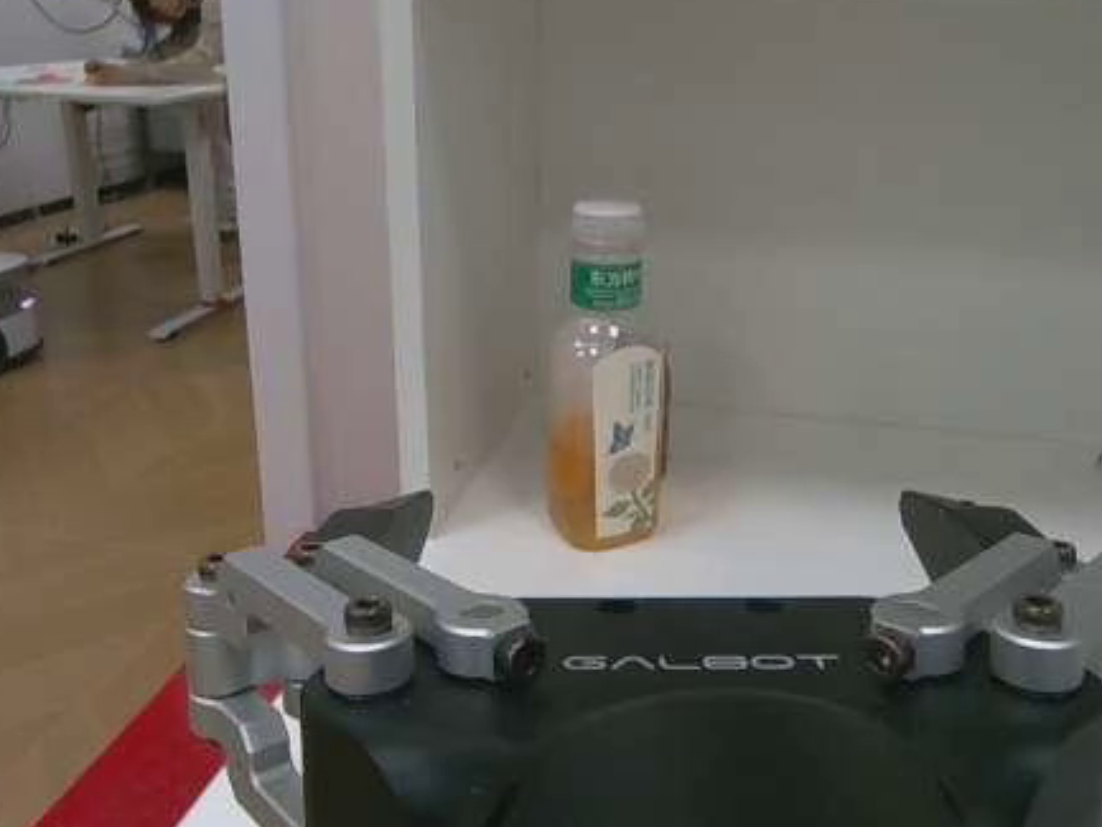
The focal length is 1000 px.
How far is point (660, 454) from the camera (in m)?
0.600
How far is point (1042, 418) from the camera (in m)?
0.751
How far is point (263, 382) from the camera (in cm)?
87.4
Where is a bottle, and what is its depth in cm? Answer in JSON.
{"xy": [609, 370], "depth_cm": 56.1}
